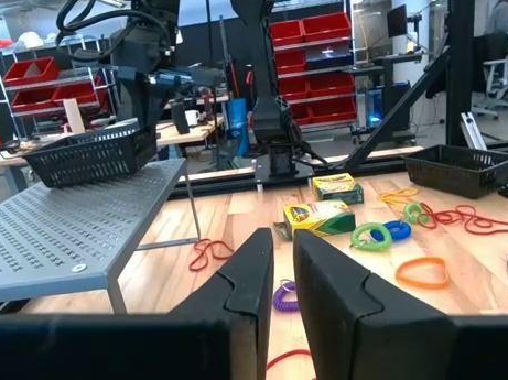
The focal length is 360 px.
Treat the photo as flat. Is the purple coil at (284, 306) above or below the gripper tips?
In the photo, the purple coil at (284, 306) is below the gripper tips.

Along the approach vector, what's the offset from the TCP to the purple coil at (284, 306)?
That'd be 8.9 inches.

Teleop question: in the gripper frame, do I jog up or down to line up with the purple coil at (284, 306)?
Go down.

